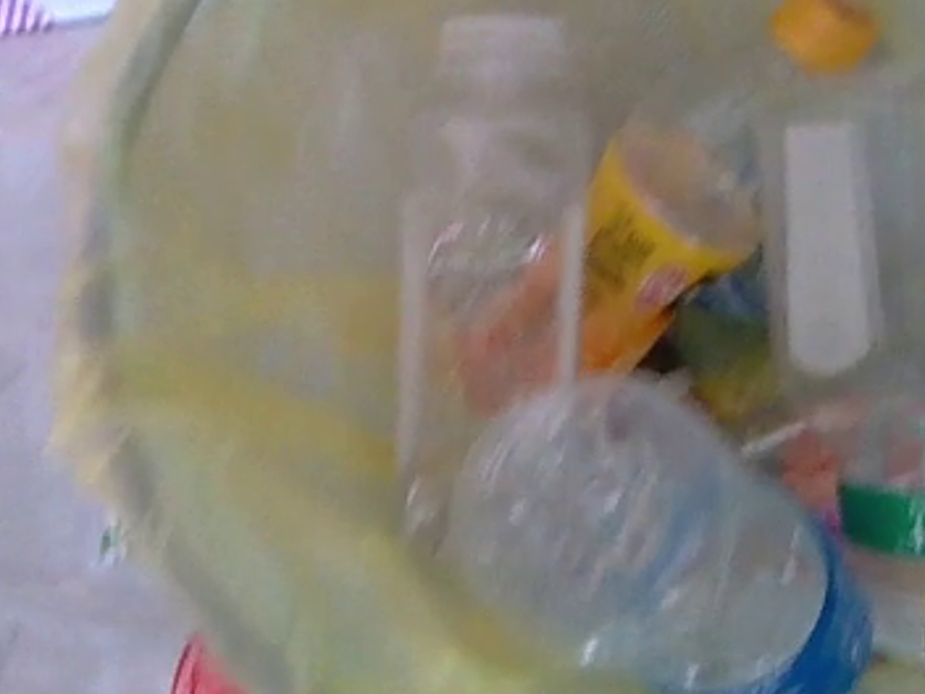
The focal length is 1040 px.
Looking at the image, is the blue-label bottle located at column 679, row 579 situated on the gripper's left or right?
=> Right
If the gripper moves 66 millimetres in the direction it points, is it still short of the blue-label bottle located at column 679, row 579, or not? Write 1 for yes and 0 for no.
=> 1
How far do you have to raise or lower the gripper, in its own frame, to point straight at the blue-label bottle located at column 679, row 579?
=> Down by 89 millimetres
